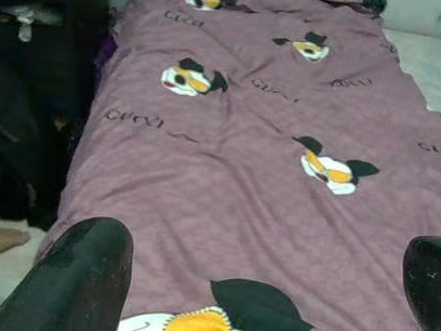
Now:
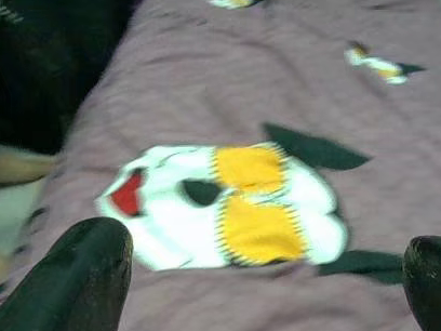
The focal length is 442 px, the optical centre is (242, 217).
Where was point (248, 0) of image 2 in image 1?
[206, 85]
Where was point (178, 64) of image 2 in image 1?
[134, 195]
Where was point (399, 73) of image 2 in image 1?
[350, 177]
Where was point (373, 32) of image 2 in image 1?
[328, 120]
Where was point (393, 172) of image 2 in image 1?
[335, 329]
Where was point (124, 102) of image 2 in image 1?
hidden
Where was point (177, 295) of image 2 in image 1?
out of view
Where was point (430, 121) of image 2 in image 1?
[375, 249]
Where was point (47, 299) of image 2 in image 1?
on the gripper
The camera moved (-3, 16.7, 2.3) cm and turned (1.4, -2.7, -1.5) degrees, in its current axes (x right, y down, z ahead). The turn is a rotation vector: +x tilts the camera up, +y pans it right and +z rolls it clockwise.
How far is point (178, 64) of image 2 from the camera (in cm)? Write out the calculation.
Match in image 1: (134, 195)
Lens distortion: small
With the camera's turn undone = (134, 195) rotated by (-1.4, 2.7, 1.5) degrees = (156, 203)
Disparity in y = 203 - 64 = 139 px
Pixels from centre = 203 - 217 = -14 px
Depth = (focal length · move down - pixels from centre · move ahead) / disparity = (442 · 16.7 - (-14) · 2.3) / 139 = (7381.4 - (-32.2)) / 139 = 7413.6 / 139 = 53.3 cm
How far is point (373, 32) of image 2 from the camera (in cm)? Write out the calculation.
Match in image 1: (328, 120)
Lens distortion: small
With the camera's turn undone = (328, 120) rotated by (-1.4, 2.7, 1.5) degrees = (352, 133)
Disparity in y = 133 - 32 = 101 px
Pixels from centre = 133 - 217 = -84 px
Depth = (focal length · move down - pixels from centre · move ahead) / disparity = (442 · 16.7 - (-84) · 2.3) / 101 = (7381.4 - (-193.2)) / 101 = 7574.6 / 101 = 75.0 cm
